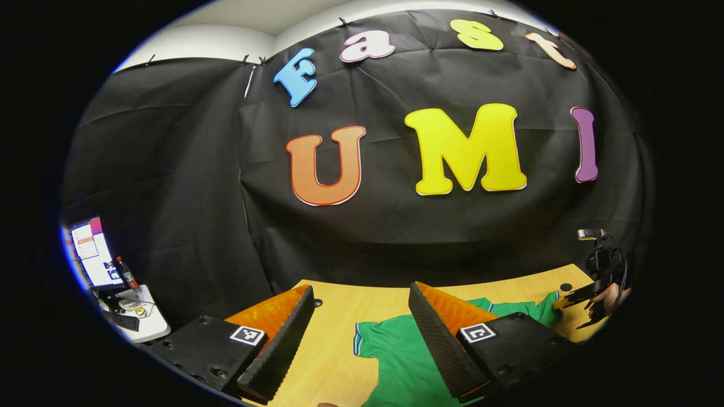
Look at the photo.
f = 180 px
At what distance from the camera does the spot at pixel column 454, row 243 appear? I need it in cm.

Looks like 54.7cm.

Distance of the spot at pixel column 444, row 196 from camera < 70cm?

yes

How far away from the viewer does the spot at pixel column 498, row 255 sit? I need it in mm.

It's 501mm away.

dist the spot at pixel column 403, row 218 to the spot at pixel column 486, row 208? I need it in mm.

Roughly 291mm in a straight line.

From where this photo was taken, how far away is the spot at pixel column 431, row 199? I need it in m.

Looks like 0.541m.

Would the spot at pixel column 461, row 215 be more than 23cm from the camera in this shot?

yes

